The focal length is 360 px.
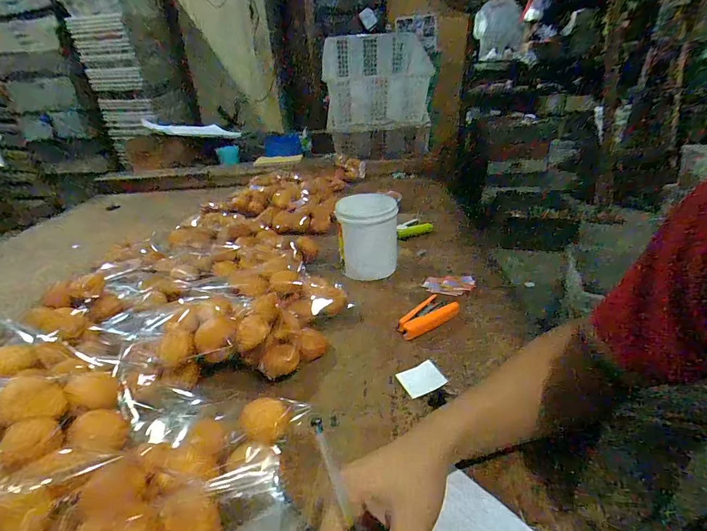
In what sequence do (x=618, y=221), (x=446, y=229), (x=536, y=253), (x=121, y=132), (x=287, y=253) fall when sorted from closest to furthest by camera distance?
(x=618, y=221) → (x=536, y=253) → (x=287, y=253) → (x=446, y=229) → (x=121, y=132)

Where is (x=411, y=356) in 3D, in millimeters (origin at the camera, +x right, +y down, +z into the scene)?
(77, 120, 478)

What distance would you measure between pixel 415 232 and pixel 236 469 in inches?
23.32

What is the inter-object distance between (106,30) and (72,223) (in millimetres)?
1478

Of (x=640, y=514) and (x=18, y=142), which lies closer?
(x=640, y=514)

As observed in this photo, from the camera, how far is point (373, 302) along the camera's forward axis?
1.912 ft

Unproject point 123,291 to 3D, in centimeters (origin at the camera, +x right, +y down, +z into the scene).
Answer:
(-39.1, 4.5, 61.5)

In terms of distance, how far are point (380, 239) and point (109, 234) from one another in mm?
1137

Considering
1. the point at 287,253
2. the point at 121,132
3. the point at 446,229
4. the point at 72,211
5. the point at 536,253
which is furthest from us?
the point at 121,132

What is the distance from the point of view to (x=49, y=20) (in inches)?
78.53

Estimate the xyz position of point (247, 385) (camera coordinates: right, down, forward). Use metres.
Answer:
(-0.125, 0.141, 0.425)

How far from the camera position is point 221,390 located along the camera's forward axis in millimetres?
416

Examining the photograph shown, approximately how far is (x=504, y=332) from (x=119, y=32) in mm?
2555

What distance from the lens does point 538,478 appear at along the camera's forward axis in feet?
1.09

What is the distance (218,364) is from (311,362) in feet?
0.37

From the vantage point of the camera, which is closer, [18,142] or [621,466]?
[621,466]

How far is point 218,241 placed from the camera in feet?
2.42

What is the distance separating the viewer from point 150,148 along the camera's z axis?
1.37m

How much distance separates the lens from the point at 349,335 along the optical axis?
20.32 inches

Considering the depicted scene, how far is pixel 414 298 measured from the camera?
59.7 centimetres

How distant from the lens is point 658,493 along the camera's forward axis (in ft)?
0.99

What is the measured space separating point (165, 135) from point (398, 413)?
1.41 meters

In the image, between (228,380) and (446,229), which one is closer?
(228,380)
